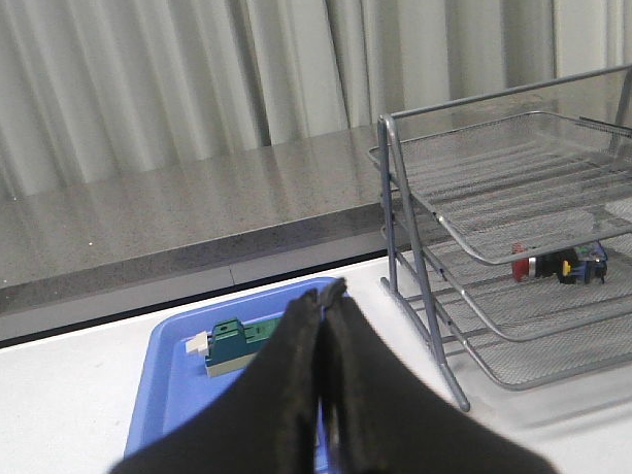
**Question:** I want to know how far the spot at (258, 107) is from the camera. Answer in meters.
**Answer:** 1.289 m

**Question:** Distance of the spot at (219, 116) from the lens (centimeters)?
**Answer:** 129.6 cm

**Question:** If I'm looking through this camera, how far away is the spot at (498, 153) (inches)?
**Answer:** 27.2 in

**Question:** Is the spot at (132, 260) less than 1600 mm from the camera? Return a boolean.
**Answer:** True

